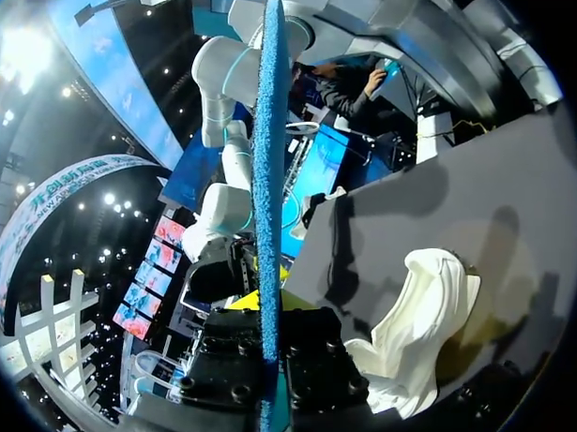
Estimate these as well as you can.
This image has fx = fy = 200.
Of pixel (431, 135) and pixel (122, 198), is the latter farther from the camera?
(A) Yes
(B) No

A

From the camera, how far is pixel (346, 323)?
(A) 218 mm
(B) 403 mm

B

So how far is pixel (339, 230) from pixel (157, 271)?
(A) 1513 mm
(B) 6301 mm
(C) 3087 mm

B

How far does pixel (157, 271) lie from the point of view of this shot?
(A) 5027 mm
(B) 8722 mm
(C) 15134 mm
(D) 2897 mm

A

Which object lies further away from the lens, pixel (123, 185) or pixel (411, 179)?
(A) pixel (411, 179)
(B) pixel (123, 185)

B

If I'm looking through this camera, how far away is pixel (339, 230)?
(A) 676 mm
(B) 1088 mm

A

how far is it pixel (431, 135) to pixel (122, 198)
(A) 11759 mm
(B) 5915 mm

B

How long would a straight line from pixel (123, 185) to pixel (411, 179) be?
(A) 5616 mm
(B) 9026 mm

A

